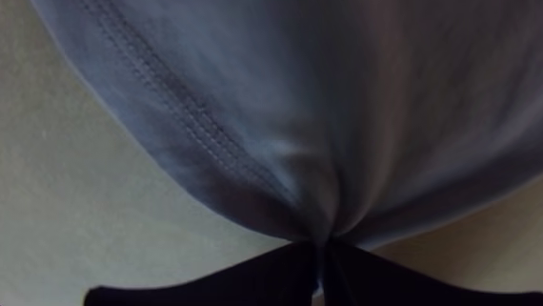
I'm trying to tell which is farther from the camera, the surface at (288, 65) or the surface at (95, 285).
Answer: The surface at (95, 285).
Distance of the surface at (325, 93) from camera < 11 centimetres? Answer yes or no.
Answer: Yes.
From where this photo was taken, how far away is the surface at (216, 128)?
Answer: 8.4 centimetres.
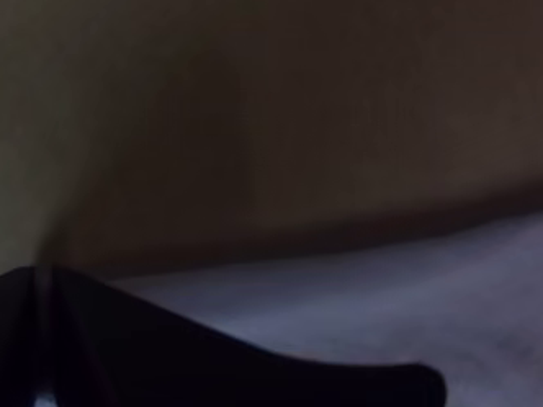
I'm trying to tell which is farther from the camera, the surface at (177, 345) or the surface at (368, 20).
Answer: The surface at (368, 20).
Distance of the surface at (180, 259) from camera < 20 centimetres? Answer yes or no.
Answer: Yes.
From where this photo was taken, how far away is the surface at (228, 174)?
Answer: 13.2 centimetres.
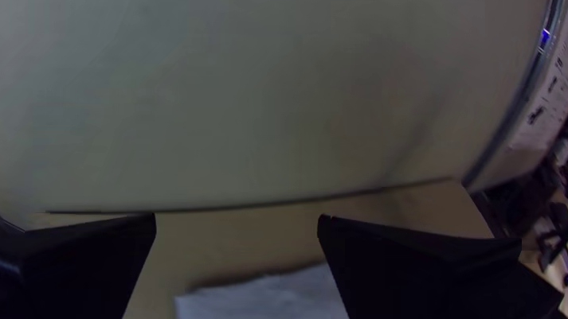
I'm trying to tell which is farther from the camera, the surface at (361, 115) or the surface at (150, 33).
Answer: The surface at (361, 115).
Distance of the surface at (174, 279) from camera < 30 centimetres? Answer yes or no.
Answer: No.
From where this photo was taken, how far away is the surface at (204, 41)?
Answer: 33.5 centimetres.
